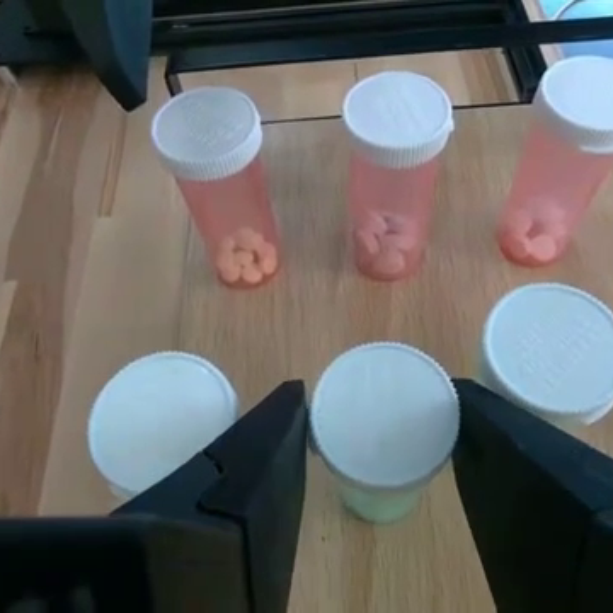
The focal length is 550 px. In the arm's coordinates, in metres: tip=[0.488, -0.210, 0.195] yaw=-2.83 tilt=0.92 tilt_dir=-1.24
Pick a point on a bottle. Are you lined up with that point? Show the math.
Bottle: pixel (596, 96)
Where the gripper would land, going straight down: (384, 399)
Offset right in the image ≈ 0.054 m
Offset up in the image ≈ 0.071 m
Image right, in the arm's axes = (cos(yaw), sin(yaw)) = (cos(-2.83), sin(-2.83)) = (-0.952, -0.307)
Image up, in the arm's axes = (-sin(yaw), cos(yaw)) = (0.307, -0.952)
Move = offset right × image right + offset up × image up = 0.054 × (-0.952, -0.307) + 0.071 × (0.307, -0.952) = (-0.030, -0.084) m
Goal = tip + move = (0.488, -0.210) + (-0.030, -0.084) = (0.458, -0.294) m
Distance to move = √((-0.030)² + (-0.084)²) = 0.089 m
Lined up (within 0.02 m)? 0.089 ≥ 0.02, so no
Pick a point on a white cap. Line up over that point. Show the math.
White cap: pixel (395, 111)
Where the gripper would land, going straight down: (384, 399)
Offset right in the image ≈ 0.006 m
Offset up in the image ≈ 0.066 m
Image right, in the arm's axes = (cos(yaw), sin(yaw)) = (cos(-2.83), sin(-2.83)) = (-0.952, -0.307)
Image up, in the arm's axes = (-sin(yaw), cos(yaw)) = (0.307, -0.952)
Move = offset right × image right + offset up × image up = 0.006 × (-0.952, -0.307) + 0.066 × (0.307, -0.952) = (0.015, -0.065) m
Goal = tip + move = (0.488, -0.210) + (0.015, -0.065) = (0.503, -0.275) m
Distance to move = √(0.015² + (-0.065)²) = 0.067 m
Lined up before the move (within 0.02 m)? 0.067 ≥ 0.02, so no
